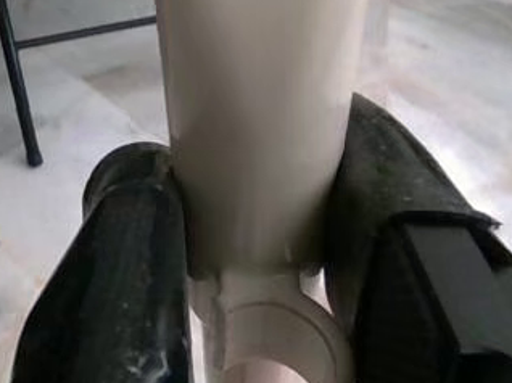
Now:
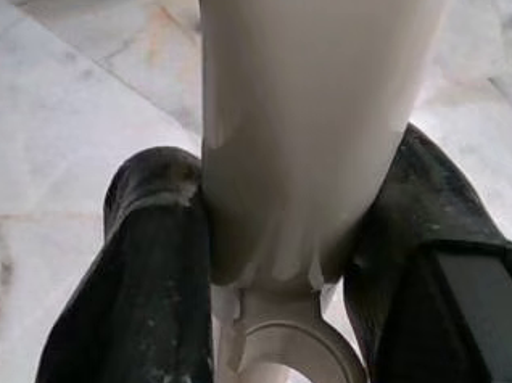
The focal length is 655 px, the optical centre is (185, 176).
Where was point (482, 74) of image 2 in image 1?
out of view
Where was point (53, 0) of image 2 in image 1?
[119, 77]
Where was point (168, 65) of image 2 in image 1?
hidden
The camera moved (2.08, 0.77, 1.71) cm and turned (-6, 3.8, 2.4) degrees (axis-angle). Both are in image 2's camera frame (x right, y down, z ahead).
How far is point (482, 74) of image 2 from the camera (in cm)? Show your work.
Same point in image 1: out of view, so can't triangulate
Depth ≈ 108.4 cm
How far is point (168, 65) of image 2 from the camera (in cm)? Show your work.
Same point in image 1: hidden, so can't triangulate
Depth ≈ 103.2 cm
